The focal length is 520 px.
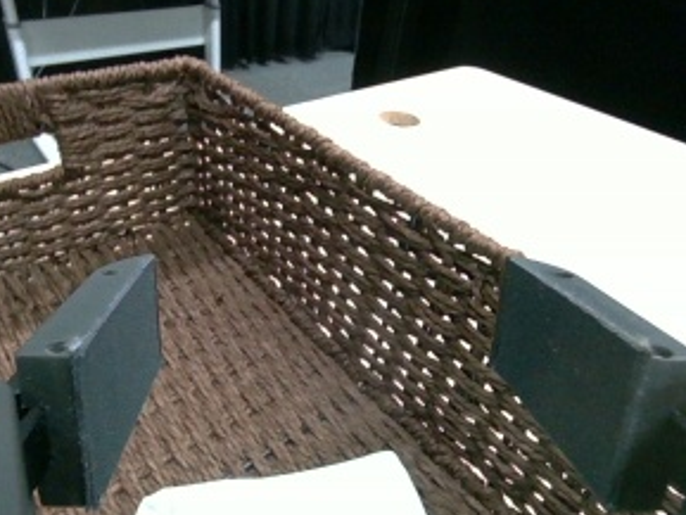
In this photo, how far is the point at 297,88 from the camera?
8.111 ft

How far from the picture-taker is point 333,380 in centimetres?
28.2

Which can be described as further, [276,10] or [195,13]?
[276,10]

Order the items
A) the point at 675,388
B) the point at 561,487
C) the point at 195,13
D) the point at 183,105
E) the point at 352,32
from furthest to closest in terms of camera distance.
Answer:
1. the point at 352,32
2. the point at 195,13
3. the point at 183,105
4. the point at 561,487
5. the point at 675,388

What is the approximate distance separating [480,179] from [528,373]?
0.423m

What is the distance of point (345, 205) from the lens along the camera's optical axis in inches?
9.60

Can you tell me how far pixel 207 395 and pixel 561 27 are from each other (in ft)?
5.083

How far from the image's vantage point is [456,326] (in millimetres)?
219

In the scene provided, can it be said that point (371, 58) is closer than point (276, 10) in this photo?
Yes

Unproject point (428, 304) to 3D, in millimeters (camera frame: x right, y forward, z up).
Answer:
(36, 227, -20)

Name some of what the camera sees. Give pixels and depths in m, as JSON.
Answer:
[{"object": "cloth", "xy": [278, 509], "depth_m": 0.210}]

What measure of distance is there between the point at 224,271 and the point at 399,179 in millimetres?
213

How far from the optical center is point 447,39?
181.9cm

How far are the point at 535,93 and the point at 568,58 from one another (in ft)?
2.993

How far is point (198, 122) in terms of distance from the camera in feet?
1.026

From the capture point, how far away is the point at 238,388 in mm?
266

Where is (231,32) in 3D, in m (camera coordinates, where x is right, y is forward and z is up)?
(-0.542, 2.435, 1.092)

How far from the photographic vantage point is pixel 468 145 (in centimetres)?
55.4
